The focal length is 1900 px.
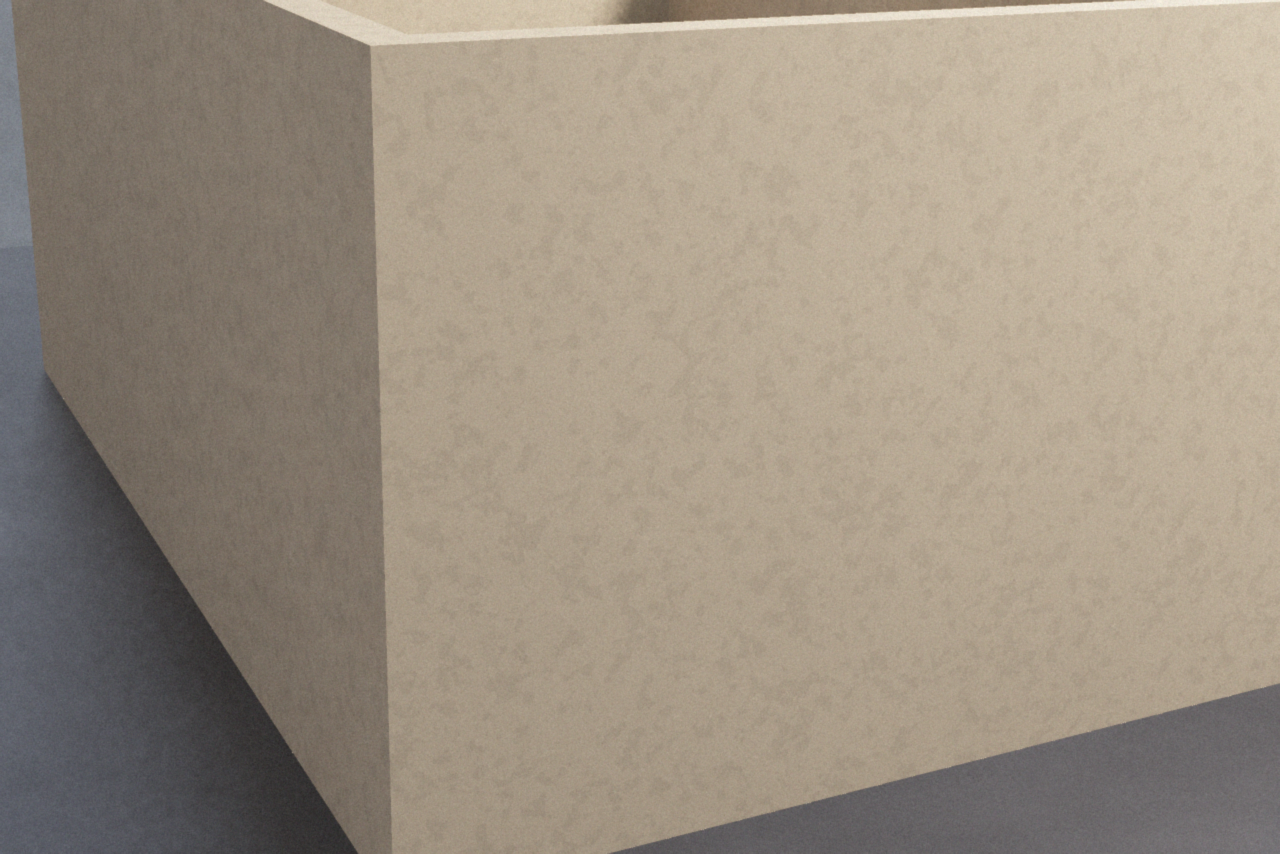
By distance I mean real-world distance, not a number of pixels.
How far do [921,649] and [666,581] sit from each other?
7.0 cm

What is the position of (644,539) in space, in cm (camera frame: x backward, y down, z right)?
(-37.7, 2.2, 0.1)

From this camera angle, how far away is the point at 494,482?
1.174 feet

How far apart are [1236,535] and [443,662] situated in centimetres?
20.2

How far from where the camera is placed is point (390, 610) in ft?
1.169

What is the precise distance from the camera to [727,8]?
28.02 inches

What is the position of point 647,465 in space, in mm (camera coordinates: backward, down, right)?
(-372, 8, 1)

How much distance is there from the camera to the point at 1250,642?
0.468 metres

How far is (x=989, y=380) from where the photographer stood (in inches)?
15.93

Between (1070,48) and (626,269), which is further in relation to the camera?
(1070,48)

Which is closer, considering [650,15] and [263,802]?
[263,802]

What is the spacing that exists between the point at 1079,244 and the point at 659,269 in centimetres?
10.1

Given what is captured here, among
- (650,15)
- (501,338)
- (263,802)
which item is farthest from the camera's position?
(650,15)

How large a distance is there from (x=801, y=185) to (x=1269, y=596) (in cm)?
18.1

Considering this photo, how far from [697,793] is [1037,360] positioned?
0.118 m

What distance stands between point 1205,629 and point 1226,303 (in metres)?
0.083

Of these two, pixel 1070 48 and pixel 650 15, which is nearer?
pixel 1070 48

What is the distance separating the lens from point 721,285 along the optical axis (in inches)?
14.44

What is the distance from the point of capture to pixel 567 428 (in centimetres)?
36.1

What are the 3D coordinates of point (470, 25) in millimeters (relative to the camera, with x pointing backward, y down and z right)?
(-719, -152, -64)

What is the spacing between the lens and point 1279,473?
45.4 cm

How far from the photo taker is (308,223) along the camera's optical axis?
367mm

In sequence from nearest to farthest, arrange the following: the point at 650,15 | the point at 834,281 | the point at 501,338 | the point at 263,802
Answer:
1. the point at 501,338
2. the point at 834,281
3. the point at 263,802
4. the point at 650,15
